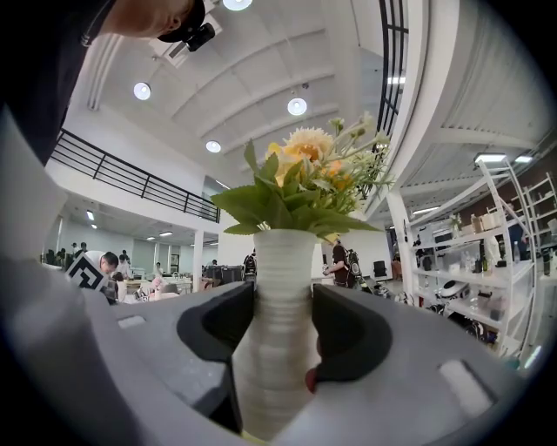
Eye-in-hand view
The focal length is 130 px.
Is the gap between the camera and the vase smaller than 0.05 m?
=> No.
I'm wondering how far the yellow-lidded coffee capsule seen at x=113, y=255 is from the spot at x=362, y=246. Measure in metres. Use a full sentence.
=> This photo doesn't show any yellow-lidded coffee capsule.
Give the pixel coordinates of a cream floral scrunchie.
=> I can't tell, because I don't see any cream floral scrunchie.
